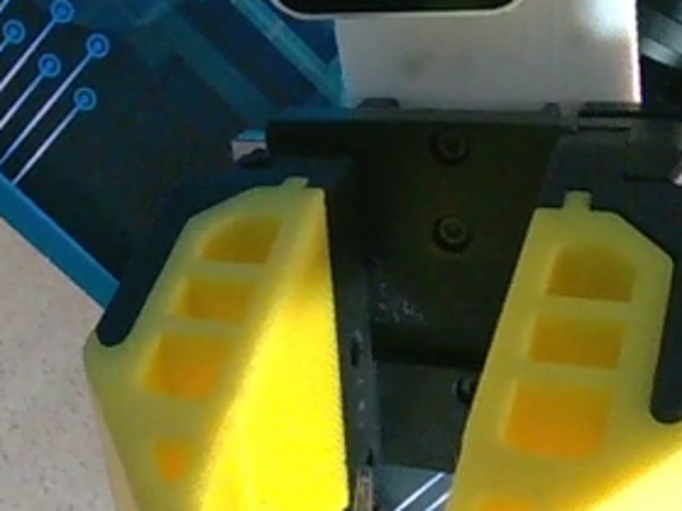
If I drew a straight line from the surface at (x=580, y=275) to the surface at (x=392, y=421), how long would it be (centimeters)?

6.4

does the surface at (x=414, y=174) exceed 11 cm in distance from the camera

Yes.

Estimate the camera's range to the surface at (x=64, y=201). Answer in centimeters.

77.9

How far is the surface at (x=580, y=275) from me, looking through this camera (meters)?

0.126

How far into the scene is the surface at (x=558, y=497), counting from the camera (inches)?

3.9

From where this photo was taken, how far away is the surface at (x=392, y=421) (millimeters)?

178

